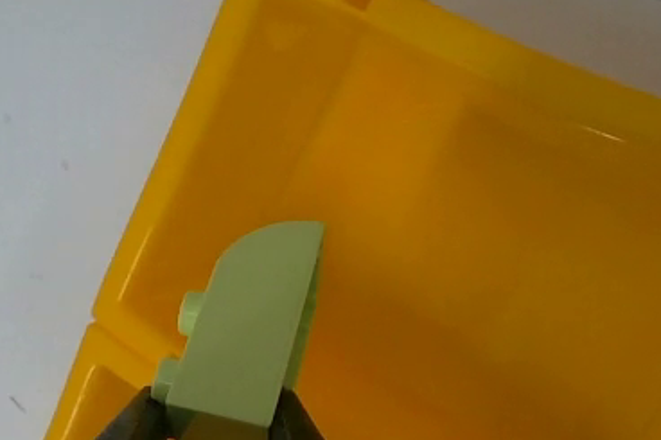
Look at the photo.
How far are the pincers' tips from the pale green lego? Don't use digits. -> Two centimetres
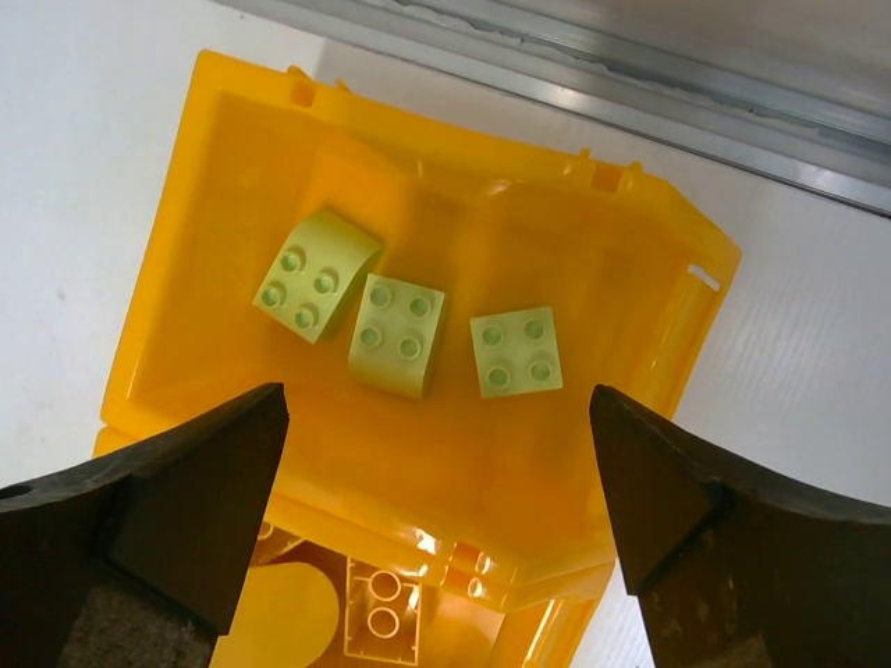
How far are the pincers' tips from the pale green brick located at <400, 313>? Don't use digits. -> Seven centimetres
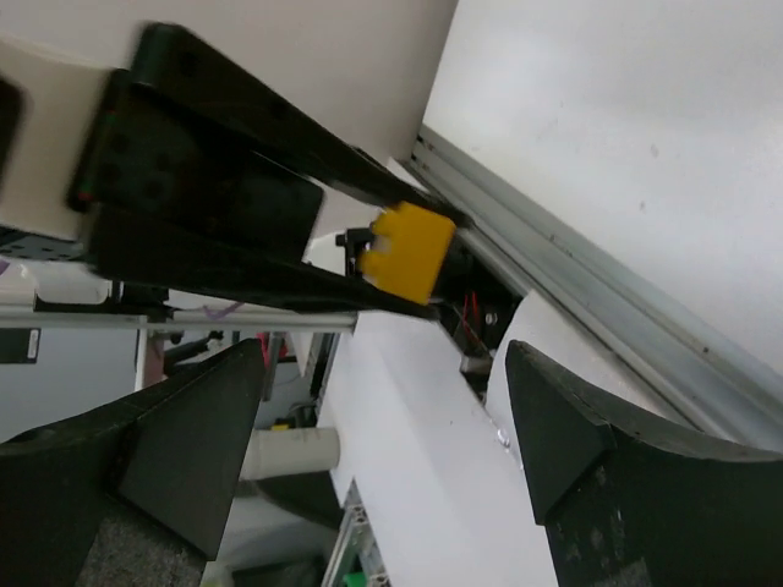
How far are the pincers' tips from the yellow lego located at <404, 262>? Don't use digits. -> Four centimetres
